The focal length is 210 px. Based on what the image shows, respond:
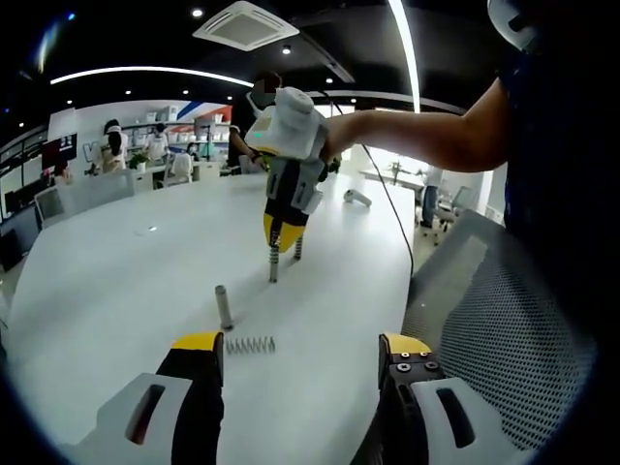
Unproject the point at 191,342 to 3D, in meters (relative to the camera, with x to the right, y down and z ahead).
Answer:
(-0.058, 0.052, 0.082)

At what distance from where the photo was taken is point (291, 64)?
3.169 metres

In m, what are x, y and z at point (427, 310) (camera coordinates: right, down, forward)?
(0.174, 0.102, 0.245)

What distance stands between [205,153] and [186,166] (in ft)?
4.670

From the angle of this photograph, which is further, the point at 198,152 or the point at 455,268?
the point at 198,152

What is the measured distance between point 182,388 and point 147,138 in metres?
5.188

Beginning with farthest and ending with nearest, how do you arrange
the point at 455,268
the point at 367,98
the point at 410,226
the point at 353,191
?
the point at 367,98 > the point at 353,191 > the point at 410,226 > the point at 455,268

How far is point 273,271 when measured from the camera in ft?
0.989

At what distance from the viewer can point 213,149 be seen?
359.9cm

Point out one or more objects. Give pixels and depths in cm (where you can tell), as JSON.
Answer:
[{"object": "mesh chair", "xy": [504, 321]}, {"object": "loose spring", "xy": [250, 343], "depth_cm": 19.7}, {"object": "bare pin", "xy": [224, 306], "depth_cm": 19.5}]

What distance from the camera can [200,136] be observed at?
3542 mm

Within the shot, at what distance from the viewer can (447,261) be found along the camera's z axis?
0.278 metres

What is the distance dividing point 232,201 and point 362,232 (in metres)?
0.484

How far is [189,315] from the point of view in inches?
8.50

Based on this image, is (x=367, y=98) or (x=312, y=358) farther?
(x=367, y=98)

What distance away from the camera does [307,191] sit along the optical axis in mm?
244

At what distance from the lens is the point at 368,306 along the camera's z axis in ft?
0.895

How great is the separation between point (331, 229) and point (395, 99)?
16.947ft
